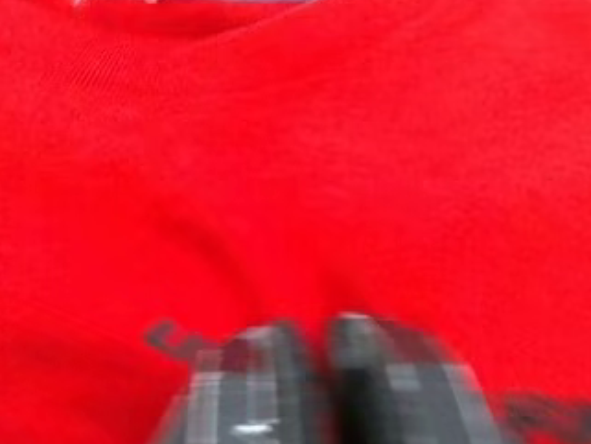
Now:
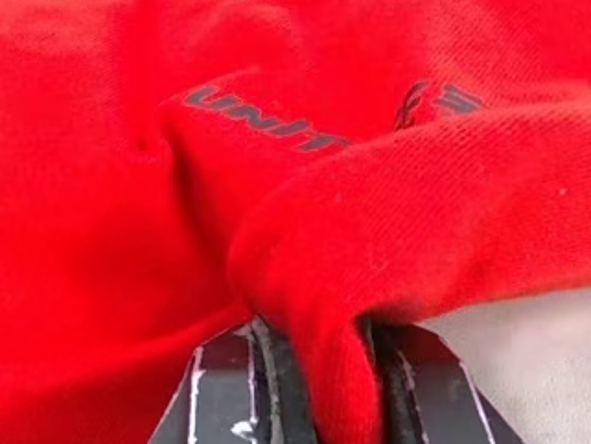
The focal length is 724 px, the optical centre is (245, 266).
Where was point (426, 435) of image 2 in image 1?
on the gripper
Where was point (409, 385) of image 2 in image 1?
on the gripper
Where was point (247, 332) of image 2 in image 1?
on the gripper
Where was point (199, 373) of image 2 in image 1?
on the gripper
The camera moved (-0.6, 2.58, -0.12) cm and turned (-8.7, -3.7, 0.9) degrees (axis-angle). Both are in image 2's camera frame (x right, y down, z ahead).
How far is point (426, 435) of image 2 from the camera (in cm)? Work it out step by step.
Match in image 1: it moves with the camera, so can't triangulate
Depth by eye: about 6.5 cm
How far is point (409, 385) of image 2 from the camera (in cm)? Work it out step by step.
Match in image 1: it moves with the camera, so can't triangulate
Depth by eye: about 7.0 cm
